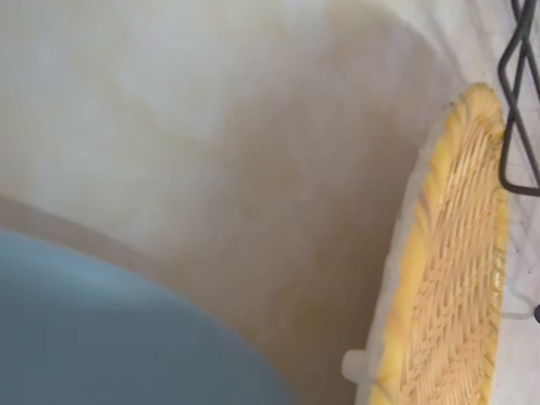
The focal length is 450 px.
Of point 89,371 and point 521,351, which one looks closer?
point 89,371

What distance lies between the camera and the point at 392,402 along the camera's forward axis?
72 mm

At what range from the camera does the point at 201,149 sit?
9.7cm

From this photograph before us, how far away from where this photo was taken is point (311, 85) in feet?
0.386

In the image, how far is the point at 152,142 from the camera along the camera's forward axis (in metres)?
0.091

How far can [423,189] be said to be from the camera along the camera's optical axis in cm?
8.8

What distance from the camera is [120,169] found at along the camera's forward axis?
0.087 m

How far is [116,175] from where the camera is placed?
3.40 inches

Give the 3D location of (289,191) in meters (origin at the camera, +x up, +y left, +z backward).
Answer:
(0.002, -0.006, -0.115)

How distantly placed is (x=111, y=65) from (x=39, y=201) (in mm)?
24

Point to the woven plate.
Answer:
(441, 330)

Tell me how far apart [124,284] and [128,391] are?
0.78 inches

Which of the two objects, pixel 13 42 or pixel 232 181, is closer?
pixel 13 42

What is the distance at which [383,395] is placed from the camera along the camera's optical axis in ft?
0.236

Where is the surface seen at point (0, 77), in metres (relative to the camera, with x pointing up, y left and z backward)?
(0.015, 0.037, -0.075)

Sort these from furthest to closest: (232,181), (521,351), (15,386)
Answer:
(521,351) > (232,181) > (15,386)

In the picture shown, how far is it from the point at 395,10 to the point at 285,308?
8.8 centimetres
